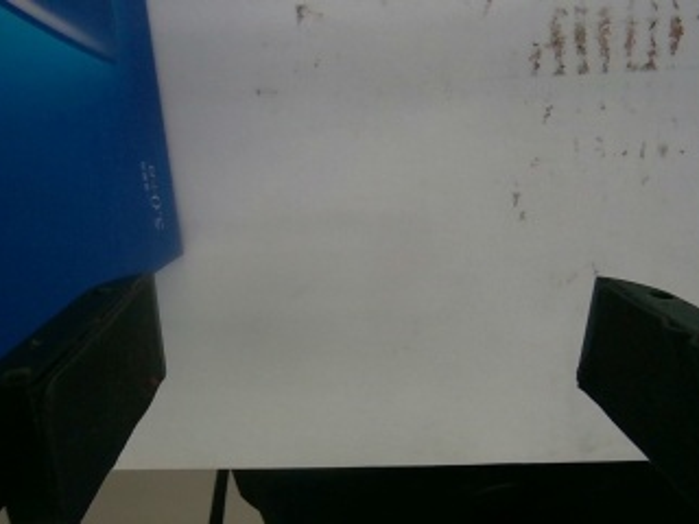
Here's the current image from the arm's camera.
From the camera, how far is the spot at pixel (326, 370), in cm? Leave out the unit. 27.7
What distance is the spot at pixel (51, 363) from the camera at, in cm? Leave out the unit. 6.2
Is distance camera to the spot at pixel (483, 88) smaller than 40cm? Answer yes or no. yes
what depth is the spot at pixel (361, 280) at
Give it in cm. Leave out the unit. 26.4
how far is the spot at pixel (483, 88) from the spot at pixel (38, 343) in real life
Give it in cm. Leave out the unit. 22.9
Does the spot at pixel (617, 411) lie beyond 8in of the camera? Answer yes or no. no
